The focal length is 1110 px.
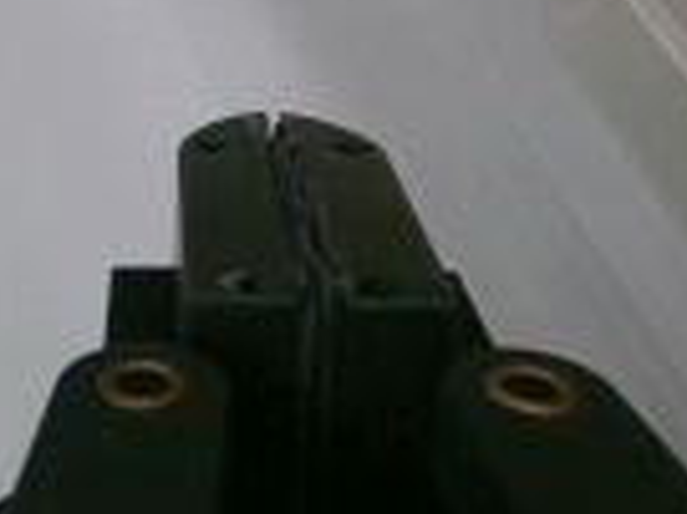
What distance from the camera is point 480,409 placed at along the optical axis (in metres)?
0.074

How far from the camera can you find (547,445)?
0.234 ft

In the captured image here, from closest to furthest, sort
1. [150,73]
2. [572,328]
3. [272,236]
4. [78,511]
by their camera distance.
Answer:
[78,511], [272,236], [572,328], [150,73]

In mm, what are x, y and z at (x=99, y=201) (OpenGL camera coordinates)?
(-50, 11, -222)

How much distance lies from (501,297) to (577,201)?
0.078 feet

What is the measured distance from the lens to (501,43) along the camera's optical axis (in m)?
0.228

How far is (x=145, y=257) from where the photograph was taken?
21.6 centimetres

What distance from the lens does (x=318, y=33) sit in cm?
23.3

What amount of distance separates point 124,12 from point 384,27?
58mm

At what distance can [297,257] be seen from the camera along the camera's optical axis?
0.289 ft

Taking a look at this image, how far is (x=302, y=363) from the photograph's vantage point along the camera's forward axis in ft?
0.268

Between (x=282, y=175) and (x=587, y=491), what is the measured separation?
0.153 feet

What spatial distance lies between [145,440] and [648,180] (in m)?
0.162

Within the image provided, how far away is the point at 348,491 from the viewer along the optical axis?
8.3cm

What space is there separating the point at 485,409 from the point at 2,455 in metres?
0.150

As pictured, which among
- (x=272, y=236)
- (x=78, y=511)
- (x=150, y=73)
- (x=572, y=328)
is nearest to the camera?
(x=78, y=511)

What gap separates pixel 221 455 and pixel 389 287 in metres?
0.022

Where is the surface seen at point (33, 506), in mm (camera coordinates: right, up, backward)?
(-17, -14, -62)

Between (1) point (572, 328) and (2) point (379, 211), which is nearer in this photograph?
(2) point (379, 211)

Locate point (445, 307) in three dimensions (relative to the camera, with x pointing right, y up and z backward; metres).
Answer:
(0.007, -0.003, -0.082)

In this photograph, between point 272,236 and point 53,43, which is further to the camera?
point 53,43

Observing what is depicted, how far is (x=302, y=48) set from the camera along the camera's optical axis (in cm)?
23.1
